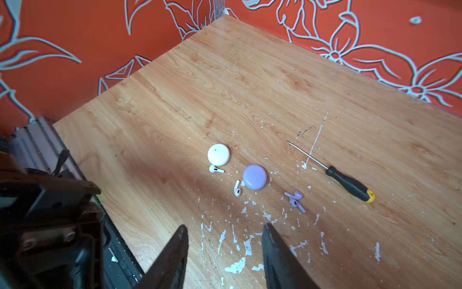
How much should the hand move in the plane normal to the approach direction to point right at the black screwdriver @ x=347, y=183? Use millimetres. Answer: Go 244 millimetres to the right and 130 millimetres down.
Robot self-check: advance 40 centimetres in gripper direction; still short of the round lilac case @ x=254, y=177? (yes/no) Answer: no
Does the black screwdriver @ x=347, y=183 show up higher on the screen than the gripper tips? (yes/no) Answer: Yes.
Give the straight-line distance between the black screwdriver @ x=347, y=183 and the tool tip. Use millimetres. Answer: 333 millimetres.
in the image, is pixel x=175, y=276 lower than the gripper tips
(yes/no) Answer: Yes.
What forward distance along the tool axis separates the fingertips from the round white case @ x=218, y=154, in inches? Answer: The round white case @ x=218, y=154 is 9.6 inches ahead.
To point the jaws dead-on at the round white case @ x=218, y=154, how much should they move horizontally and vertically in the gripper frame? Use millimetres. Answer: The sideways and vertical offset from the gripper's axis to the round white case @ x=218, y=154 is 12 millimetres to the left and 101 millimetres down.
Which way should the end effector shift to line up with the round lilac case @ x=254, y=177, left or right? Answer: Hmm, right.
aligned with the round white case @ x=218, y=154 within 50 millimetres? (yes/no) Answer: no
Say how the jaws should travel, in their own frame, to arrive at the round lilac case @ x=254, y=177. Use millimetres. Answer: The hand-frame displacement from the fingertips to the round lilac case @ x=254, y=177 is 63 millimetres to the right, 126 millimetres down and 201 millimetres forward.
